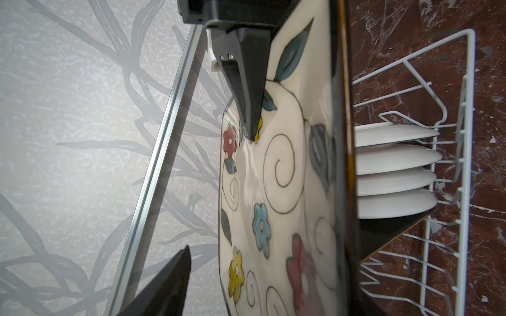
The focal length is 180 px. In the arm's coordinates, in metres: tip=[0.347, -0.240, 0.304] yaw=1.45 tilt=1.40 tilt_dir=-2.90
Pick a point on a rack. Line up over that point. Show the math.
Rack: at (456, 198)
Spot straight below the gripper: (283, 263)
Gap right in the picture: about 0.026 m
Gap up in the picture: about 0.089 m
Picture right, in the arm's axes = (cos(yaw), sin(yaw)) = (cos(1.45), sin(1.45)) = (0.121, 0.993)
Picture up, in the arm's axes = (-sin(yaw), cos(yaw)) = (-0.993, 0.121)
Move = gap right * picture right + gap up * picture up = 0.026 * (0.121, 0.993) + 0.089 * (-0.993, 0.121) = (-0.085, 0.037) m
Target = tip + move = (0.347, -0.240) + (-0.085, 0.037) = (0.262, -0.203) m
Distance to move = sqrt((-0.085)^2 + 0.037^2) = 0.093 m
Already lined up (within 0.02 m)? 0.093 >= 0.02, so no
